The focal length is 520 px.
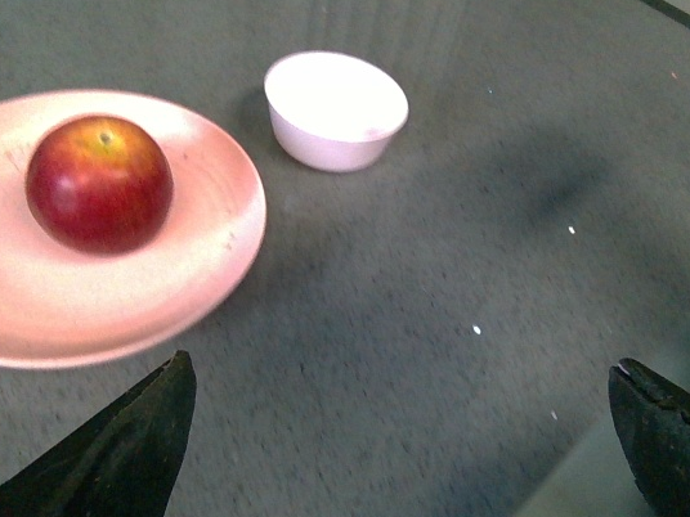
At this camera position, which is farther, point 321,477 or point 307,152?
point 307,152

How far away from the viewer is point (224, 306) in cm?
32.0

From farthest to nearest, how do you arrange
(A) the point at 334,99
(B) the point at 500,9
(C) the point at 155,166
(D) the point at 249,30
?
1. (B) the point at 500,9
2. (D) the point at 249,30
3. (A) the point at 334,99
4. (C) the point at 155,166

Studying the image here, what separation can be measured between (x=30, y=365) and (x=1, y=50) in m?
0.33

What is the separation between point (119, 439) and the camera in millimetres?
75

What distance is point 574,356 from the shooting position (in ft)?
1.15

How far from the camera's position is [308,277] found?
1.143 feet

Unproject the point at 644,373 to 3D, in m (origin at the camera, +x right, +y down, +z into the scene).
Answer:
(0.054, 0.021, 0.091)

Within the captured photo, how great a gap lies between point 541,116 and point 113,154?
1.428 ft

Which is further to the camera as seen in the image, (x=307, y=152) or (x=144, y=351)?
(x=307, y=152)

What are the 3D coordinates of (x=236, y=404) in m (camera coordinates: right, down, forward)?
(-0.060, 0.081, 0.283)

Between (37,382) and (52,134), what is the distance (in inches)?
5.31

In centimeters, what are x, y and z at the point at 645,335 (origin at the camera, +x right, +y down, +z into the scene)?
(22.3, 5.7, 37.5)

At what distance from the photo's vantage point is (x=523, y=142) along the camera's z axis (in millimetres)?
507

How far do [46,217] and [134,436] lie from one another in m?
0.25

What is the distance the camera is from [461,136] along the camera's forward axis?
0.49 m

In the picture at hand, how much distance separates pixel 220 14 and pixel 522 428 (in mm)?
496

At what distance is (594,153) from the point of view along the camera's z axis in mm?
518

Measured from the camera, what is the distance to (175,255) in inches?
13.24

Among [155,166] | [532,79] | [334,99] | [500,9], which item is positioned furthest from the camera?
[500,9]

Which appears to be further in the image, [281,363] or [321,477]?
[281,363]

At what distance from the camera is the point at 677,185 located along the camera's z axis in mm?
508

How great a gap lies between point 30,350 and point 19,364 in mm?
18
